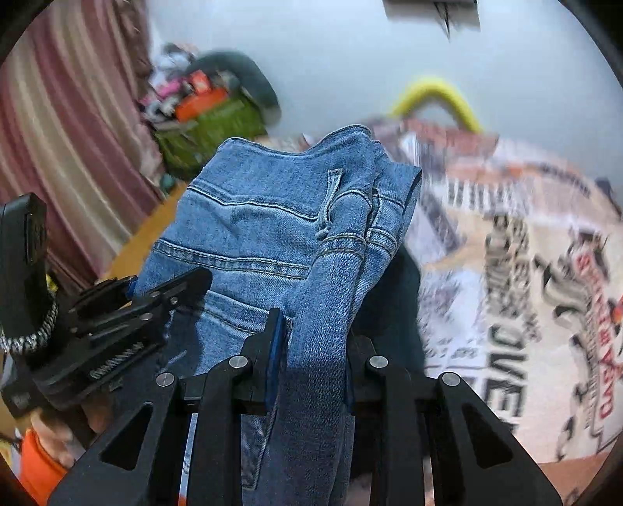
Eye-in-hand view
Pick the nearer of the spot at pixel (276, 64) and the yellow arch @ (440, 93). Use a full sentence. Answer: Looking at the spot at pixel (276, 64) and the yellow arch @ (440, 93), what sits nearer the lens is the yellow arch @ (440, 93).
depth of the spot at pixel (424, 208)
Roughly is fine. Use a full sentence. Answer: The z-distance from the camera to the spot at pixel (424, 208) is 33cm.
Of the spot at pixel (180, 159) and the spot at pixel (487, 204), is the latter farther from the camera? Answer yes or no. Answer: No
Can you tell how far the spot at pixel (438, 182) is from the camera? Roughly is fine. Use a full sentence. Answer: Seen from the camera, the spot at pixel (438, 182) lies at a depth of 33cm.
In this picture, how far from the camera is the spot at pixel (358, 413)? Roughly is fine. Use a full sentence. Answer: Measured from the camera, the spot at pixel (358, 413) is 6cm away.
